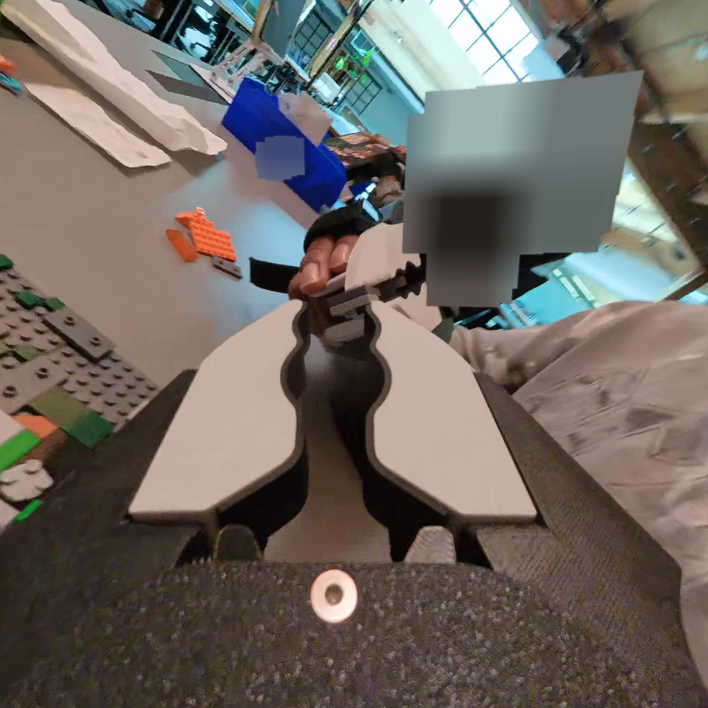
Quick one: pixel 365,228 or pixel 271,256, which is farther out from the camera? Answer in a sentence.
Of the pair pixel 271,256 and pixel 365,228, the one farther out is pixel 271,256.
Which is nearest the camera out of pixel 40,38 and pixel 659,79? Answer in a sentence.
For pixel 40,38 versus pixel 659,79, closer to the camera is pixel 40,38.
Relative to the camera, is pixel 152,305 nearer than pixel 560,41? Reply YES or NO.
YES.
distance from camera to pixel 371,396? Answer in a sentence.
The estimated depth of pixel 371,396 from the camera is 14.7 inches.
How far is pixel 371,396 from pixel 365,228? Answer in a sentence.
The Euclidean distance from pixel 371,396 to pixel 365,228 measures 7.8 inches.
